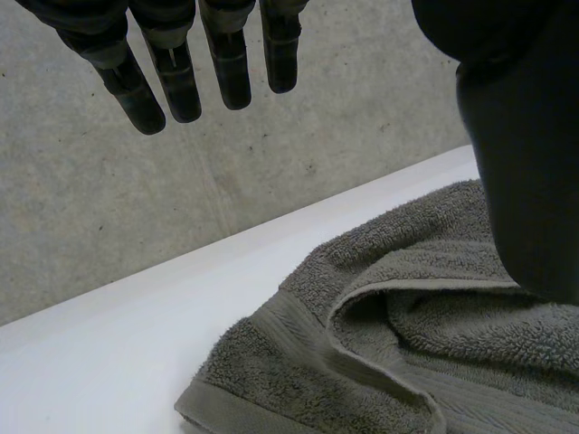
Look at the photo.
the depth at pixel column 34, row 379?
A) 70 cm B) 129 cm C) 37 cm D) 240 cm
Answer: C
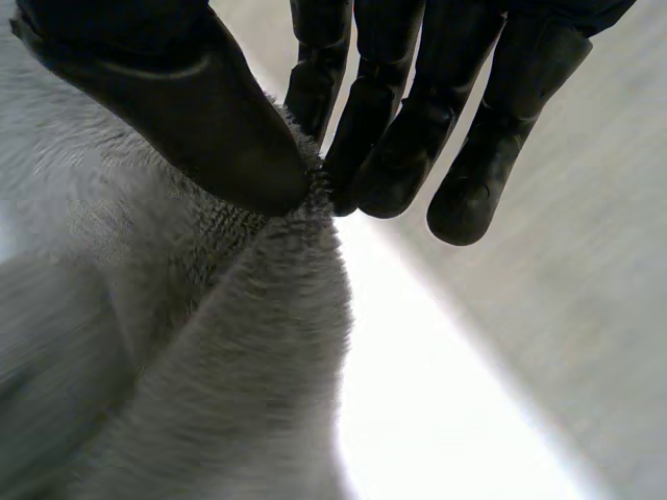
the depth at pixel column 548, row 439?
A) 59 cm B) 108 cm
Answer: A
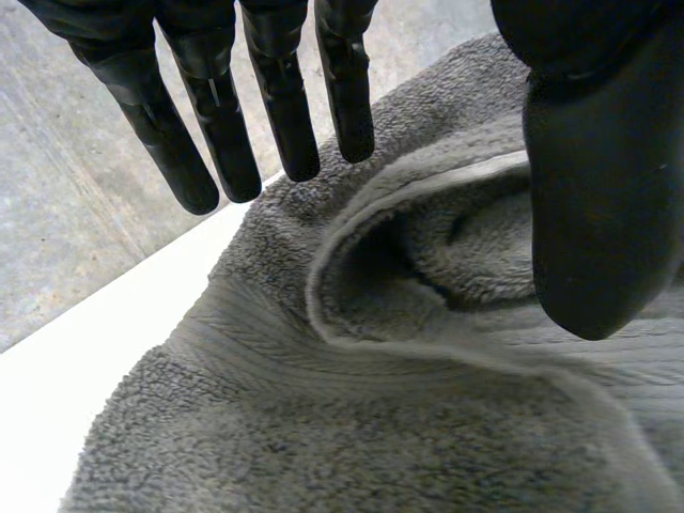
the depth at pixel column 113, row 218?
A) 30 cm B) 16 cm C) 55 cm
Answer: C
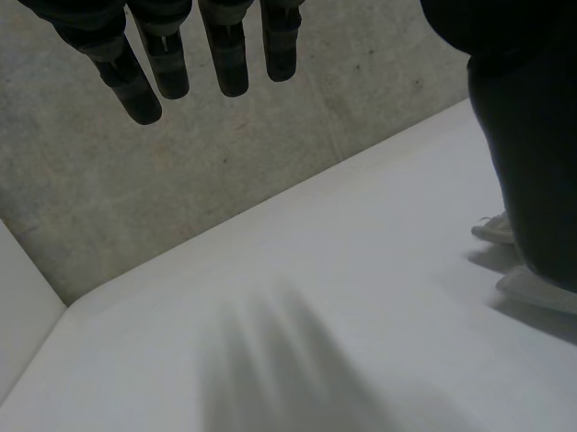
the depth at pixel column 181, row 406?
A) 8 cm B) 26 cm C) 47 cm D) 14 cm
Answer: B
